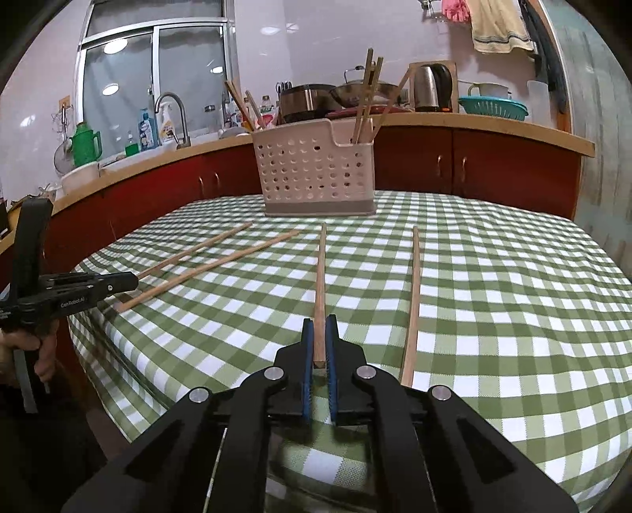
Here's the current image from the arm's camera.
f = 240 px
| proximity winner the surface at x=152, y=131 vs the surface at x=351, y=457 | the surface at x=351, y=457 |
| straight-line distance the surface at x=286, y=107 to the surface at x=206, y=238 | 98.6 centimeters |
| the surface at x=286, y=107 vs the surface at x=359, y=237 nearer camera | the surface at x=359, y=237 |
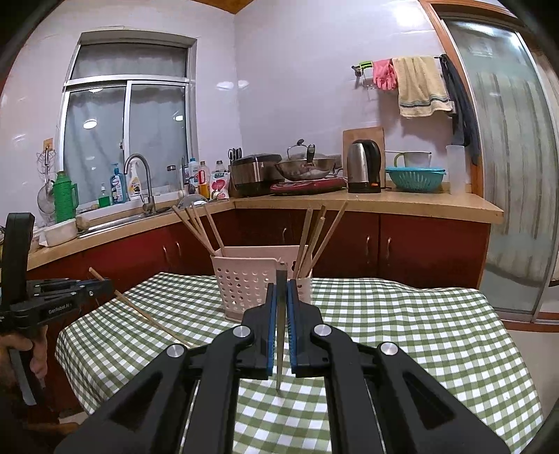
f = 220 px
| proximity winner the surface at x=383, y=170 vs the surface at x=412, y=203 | the surface at x=412, y=203 |
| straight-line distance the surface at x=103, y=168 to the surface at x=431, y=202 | 183.0 centimeters |
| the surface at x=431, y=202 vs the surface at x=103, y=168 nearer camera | the surface at x=431, y=202 |
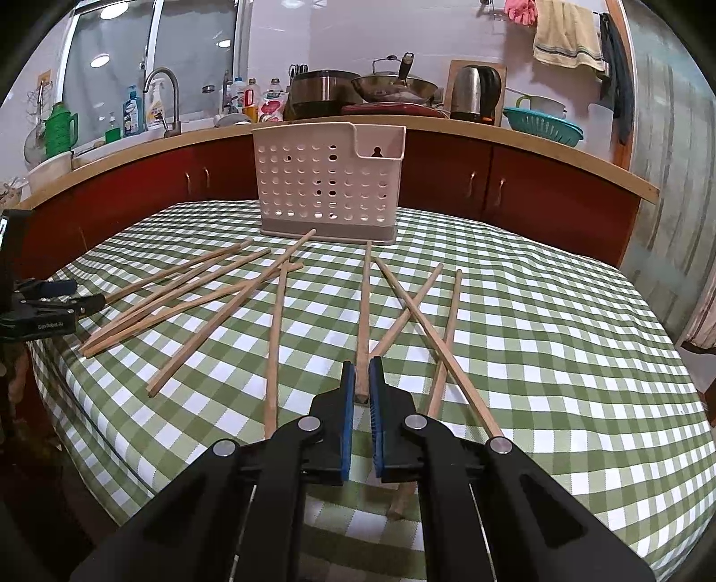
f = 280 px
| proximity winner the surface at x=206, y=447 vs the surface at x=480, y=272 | the surface at x=206, y=447 |
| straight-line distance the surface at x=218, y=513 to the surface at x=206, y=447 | 9.6 centimeters |
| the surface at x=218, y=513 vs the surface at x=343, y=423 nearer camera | the surface at x=218, y=513 |
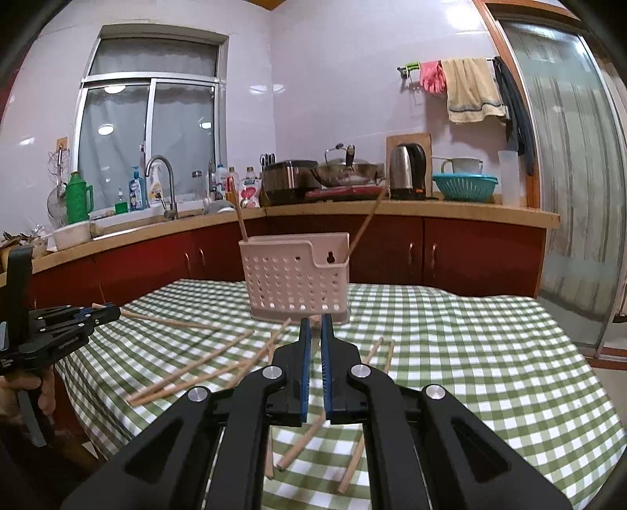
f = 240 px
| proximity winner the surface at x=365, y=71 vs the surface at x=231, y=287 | the surface at x=231, y=287 |
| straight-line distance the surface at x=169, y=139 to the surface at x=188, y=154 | 19.4 centimeters |
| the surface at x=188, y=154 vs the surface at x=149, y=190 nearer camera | the surface at x=149, y=190 |
